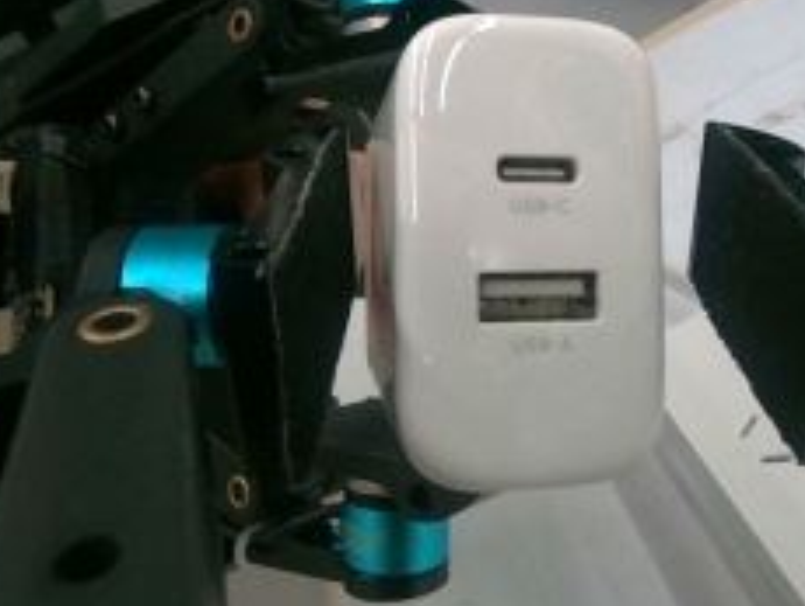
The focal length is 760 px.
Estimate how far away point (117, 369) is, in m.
0.07
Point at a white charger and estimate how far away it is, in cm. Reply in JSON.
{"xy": [519, 243], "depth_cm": 9.2}
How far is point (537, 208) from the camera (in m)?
0.09
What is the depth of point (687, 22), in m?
0.60
